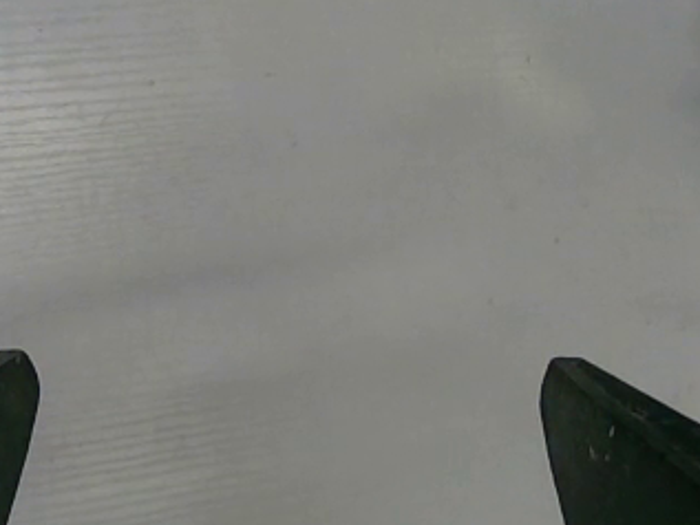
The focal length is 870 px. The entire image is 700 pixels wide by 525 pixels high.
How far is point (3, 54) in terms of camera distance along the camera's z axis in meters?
0.276

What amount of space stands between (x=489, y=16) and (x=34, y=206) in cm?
18.7

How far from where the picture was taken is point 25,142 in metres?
0.279

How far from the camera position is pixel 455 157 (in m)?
0.338

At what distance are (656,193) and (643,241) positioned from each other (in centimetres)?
2.2

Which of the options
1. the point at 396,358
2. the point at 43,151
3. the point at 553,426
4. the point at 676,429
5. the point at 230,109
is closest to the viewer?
the point at 676,429

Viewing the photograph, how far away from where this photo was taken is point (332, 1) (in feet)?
1.041

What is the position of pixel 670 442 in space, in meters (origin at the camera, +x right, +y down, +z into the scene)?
(0.037, 0.021, 0.102)

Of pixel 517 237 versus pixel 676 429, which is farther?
pixel 517 237

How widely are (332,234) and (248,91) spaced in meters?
0.060

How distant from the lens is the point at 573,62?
0.357 metres

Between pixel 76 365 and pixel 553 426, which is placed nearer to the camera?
pixel 553 426

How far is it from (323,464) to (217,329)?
0.066 meters

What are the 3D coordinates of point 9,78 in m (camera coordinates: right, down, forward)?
(-0.111, -0.060, 0.277)

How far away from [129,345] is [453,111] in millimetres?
151

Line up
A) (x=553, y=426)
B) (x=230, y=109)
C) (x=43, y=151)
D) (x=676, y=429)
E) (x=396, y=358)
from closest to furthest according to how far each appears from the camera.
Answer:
(x=676, y=429)
(x=553, y=426)
(x=43, y=151)
(x=230, y=109)
(x=396, y=358)

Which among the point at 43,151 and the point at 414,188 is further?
the point at 414,188

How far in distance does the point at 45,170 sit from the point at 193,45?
0.067 metres

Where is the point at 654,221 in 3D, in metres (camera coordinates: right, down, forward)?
(0.131, -0.017, 0.375)

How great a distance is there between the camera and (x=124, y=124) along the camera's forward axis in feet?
0.955

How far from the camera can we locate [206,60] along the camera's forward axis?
0.987 feet

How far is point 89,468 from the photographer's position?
0.290m

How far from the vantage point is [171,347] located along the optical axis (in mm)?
299
